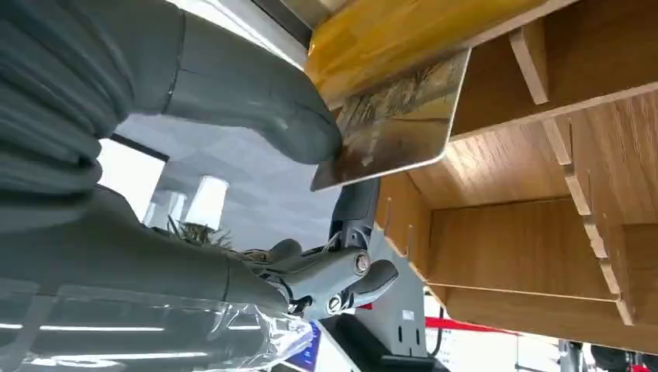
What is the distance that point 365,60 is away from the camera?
13.9cm

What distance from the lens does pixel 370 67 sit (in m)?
0.135

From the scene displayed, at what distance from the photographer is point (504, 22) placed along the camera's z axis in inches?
3.81

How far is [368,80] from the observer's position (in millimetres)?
134
